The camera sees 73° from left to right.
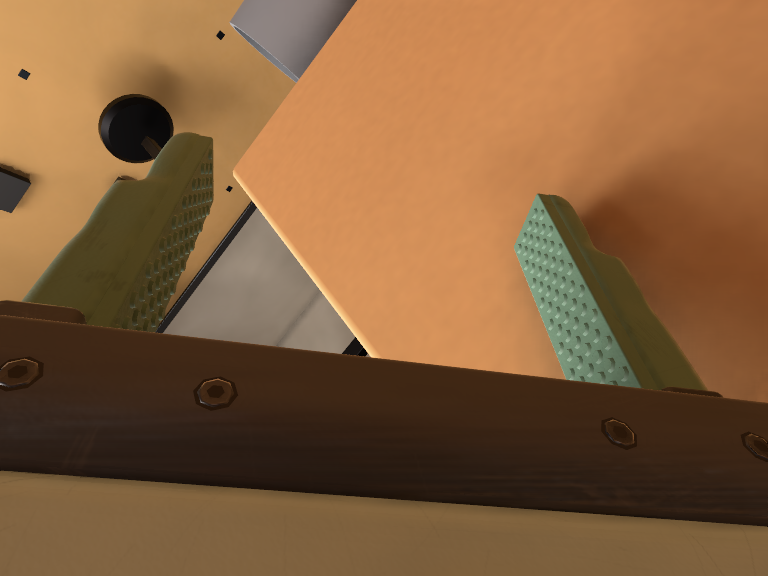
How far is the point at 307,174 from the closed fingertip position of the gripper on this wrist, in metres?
0.133

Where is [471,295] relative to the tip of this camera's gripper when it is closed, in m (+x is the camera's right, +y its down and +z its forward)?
(0.032, 0.029, 0.026)

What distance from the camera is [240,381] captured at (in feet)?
0.200

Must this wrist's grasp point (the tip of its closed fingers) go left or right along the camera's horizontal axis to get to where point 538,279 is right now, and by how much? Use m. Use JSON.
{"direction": "right", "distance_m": 0.045}

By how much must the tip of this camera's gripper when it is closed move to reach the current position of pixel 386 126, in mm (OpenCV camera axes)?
(3, -50, 95)

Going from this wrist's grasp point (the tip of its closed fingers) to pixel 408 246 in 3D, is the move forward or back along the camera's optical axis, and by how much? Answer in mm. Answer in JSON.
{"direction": "forward", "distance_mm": 54}

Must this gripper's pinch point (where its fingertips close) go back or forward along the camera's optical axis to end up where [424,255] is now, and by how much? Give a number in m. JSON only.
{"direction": "forward", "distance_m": 0.047}

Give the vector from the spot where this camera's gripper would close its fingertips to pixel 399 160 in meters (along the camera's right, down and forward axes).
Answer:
(0.009, -0.030, 0.079)

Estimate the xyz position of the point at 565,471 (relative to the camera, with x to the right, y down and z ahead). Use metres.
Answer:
(0.021, 0.021, 0.060)

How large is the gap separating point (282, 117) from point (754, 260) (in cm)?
26.4

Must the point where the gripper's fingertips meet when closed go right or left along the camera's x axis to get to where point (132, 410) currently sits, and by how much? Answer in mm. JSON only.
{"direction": "left", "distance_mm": 25}

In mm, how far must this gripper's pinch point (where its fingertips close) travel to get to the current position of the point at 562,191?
64

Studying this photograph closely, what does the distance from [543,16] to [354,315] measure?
142mm

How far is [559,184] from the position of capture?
0.171m

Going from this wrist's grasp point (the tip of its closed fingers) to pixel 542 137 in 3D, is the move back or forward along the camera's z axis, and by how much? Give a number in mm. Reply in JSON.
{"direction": "forward", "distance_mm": 33}

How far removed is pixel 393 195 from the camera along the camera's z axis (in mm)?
223

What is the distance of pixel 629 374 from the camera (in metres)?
0.098

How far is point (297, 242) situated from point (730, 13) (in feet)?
0.613

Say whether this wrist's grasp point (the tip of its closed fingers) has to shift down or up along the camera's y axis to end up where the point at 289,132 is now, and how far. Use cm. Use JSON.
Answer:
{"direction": "up", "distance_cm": 6.5}

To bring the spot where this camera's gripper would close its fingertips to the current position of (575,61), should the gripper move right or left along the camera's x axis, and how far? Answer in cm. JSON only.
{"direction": "right", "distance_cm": 7.2}
